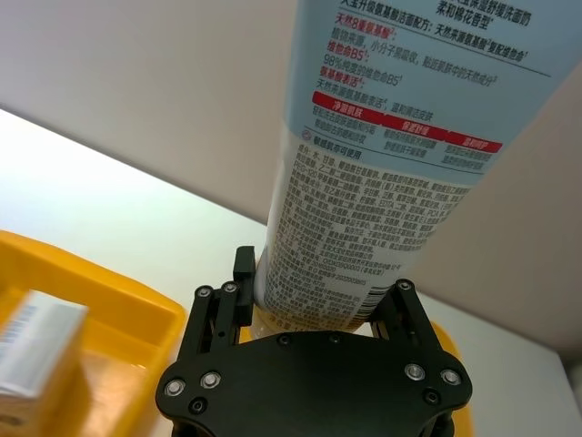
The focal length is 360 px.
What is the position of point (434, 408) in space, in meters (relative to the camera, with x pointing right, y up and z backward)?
(0.040, -0.054, -0.100)

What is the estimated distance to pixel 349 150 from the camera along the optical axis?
8.8cm

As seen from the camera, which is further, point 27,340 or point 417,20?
point 27,340

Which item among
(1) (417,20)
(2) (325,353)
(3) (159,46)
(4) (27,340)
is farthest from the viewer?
(3) (159,46)

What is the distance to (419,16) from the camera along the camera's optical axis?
0.069 metres

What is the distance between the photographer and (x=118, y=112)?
0.438 m

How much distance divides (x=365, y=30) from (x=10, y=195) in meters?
0.437

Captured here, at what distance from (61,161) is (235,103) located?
22.8 cm

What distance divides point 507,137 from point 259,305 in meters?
0.105

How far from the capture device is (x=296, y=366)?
0.370 feet

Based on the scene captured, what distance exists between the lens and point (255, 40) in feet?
1.119

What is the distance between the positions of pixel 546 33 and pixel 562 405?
0.513m

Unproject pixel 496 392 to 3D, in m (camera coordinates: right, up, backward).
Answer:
(0.232, -0.199, -0.401)

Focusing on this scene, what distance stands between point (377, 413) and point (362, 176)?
6.6 cm

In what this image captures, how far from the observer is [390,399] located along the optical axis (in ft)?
0.335

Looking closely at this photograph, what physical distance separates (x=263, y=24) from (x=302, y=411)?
13.00 inches

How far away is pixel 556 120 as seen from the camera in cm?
29.9

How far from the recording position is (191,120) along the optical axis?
0.415 m

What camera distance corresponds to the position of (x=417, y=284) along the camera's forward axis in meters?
0.450

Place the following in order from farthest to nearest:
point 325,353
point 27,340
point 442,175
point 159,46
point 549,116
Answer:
point 159,46 → point 549,116 → point 27,340 → point 325,353 → point 442,175

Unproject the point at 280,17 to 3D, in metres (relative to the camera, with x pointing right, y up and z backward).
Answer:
(-0.011, 0.182, -0.323)

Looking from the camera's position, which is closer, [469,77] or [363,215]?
[469,77]

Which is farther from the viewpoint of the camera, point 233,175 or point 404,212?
point 233,175
